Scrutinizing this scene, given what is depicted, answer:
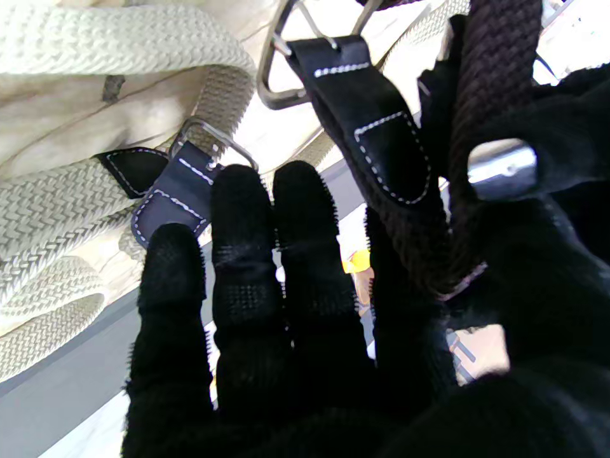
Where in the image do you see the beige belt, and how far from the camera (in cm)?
(49, 210), 16.6 cm

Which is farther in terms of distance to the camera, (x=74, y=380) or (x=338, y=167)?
(x=338, y=167)

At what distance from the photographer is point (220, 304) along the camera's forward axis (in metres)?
0.103

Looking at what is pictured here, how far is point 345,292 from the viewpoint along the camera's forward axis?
105 millimetres

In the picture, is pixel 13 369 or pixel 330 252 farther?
pixel 13 369

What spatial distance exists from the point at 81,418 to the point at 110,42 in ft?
1.174

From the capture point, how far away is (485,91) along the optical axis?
9.5 centimetres

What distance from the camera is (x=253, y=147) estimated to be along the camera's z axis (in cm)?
31.8

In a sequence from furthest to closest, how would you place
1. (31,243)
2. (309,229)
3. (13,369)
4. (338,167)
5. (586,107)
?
(338,167)
(13,369)
(31,243)
(309,229)
(586,107)

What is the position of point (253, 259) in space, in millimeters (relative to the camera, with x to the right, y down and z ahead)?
(-15, 9, 105)

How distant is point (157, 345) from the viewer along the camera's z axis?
0.102m

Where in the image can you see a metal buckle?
(281, 70)

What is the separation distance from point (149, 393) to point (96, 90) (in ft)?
0.429

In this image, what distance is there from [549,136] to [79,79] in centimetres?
16.8

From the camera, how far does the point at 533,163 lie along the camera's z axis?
0.251ft

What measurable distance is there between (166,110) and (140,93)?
0.079 ft

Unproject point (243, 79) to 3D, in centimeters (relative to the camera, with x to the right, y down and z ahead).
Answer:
(-3.1, -7.5, 17.7)

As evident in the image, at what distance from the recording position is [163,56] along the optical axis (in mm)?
128

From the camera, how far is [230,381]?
8.7cm
